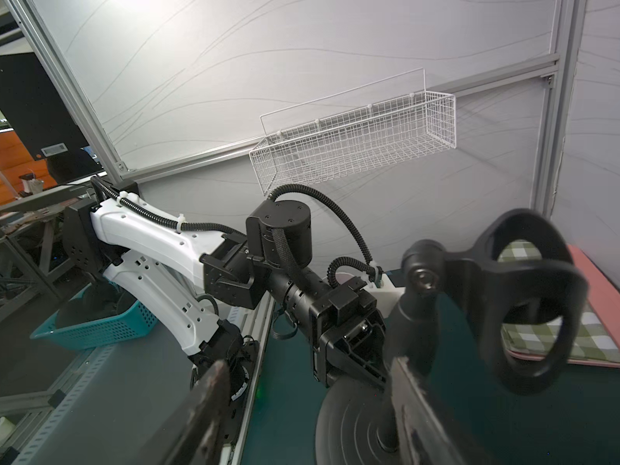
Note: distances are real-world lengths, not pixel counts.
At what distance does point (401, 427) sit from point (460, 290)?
0.057 m

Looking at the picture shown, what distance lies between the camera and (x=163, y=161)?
2.120 ft

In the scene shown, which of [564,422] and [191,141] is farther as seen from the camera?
[191,141]

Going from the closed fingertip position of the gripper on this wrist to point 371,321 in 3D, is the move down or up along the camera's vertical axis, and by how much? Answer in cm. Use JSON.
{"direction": "down", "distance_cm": 3.4}

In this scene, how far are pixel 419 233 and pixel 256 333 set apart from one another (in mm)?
493

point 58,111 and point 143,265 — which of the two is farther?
point 58,111

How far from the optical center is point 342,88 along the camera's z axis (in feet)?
1.854

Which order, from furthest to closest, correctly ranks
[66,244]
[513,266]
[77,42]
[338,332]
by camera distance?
1. [77,42]
2. [66,244]
3. [338,332]
4. [513,266]

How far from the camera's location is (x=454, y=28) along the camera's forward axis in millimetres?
509

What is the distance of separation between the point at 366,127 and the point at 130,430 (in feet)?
2.573

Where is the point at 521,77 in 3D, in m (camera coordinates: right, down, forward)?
(0.422, -0.290, 0.525)

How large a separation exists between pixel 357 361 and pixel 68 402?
79.5cm

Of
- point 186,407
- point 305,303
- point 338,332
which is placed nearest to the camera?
point 186,407

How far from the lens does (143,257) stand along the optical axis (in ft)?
1.307

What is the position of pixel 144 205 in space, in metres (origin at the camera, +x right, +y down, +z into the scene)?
(-0.235, -0.035, 0.364)

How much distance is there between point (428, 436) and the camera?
0.210 ft

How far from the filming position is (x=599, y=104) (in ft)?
1.586

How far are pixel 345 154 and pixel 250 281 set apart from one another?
41.6 centimetres

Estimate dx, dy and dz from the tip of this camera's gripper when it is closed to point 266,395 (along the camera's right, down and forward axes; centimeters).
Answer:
(-8.8, 25.7, 43.5)

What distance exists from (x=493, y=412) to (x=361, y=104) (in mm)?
578

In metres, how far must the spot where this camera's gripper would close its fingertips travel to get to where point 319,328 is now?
0.161

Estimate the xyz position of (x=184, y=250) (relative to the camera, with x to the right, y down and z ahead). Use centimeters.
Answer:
(-15.9, 2.1, 32.5)

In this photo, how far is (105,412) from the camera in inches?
22.82

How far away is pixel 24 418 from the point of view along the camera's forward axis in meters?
0.616

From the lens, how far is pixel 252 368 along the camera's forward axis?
0.563 meters

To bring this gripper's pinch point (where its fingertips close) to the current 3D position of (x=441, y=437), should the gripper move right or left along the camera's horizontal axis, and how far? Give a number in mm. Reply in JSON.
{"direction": "right", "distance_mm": 31}

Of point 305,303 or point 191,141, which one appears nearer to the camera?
point 305,303
